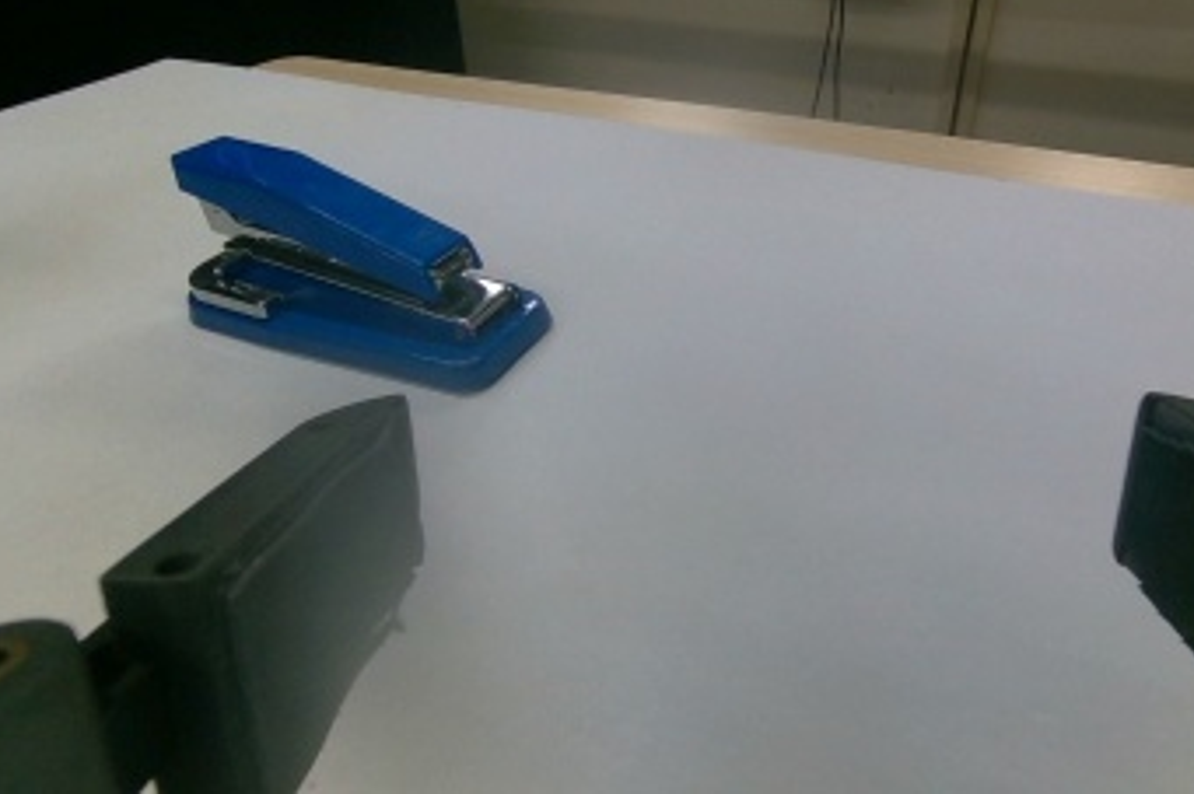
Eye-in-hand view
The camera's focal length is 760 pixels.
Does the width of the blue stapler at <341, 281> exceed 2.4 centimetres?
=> yes
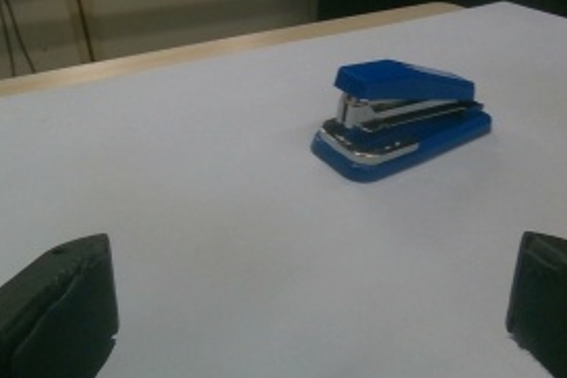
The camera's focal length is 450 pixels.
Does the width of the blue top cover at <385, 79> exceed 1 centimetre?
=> yes
